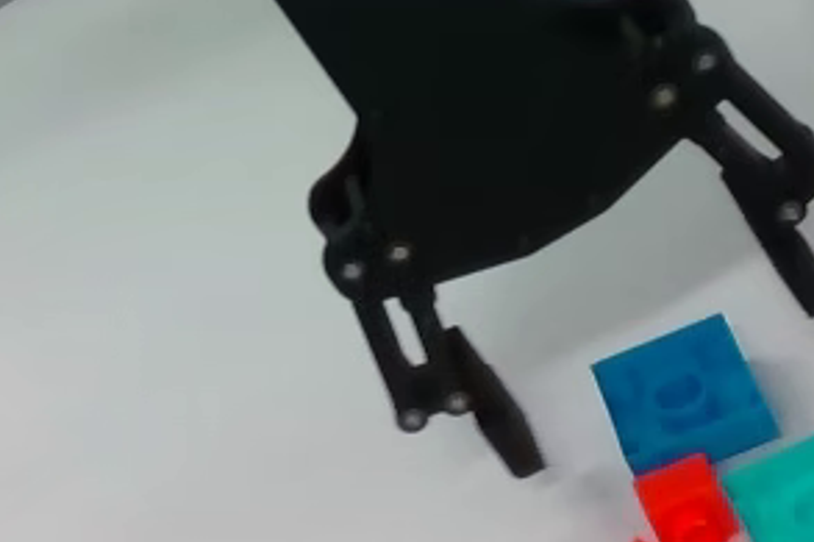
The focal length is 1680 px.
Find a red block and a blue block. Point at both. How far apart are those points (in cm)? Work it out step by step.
Red block: pixel (690, 512), depth ≈ 33.8 cm
Blue block: pixel (684, 398), depth ≈ 36.5 cm
Difference across the image ≈ 1.8 cm
Depth difference = 36.5 - 33.8 = 2.7 cm
Straight-line distance = sqrt(difference across the image^2 + depth difference^2) = sqrt(1.8^2 + 2.7^2) = 3.2 cm
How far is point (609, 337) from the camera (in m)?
0.404
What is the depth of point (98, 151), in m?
0.594
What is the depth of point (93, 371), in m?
0.492
